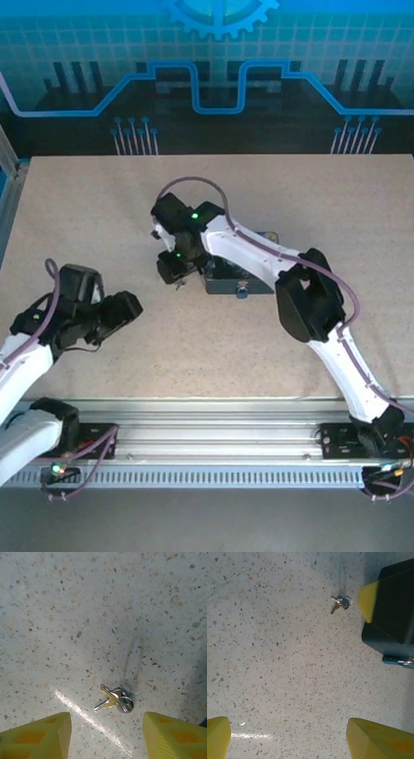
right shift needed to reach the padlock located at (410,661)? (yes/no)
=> Yes.
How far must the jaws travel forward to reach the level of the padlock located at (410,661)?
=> 18.0 cm or so.
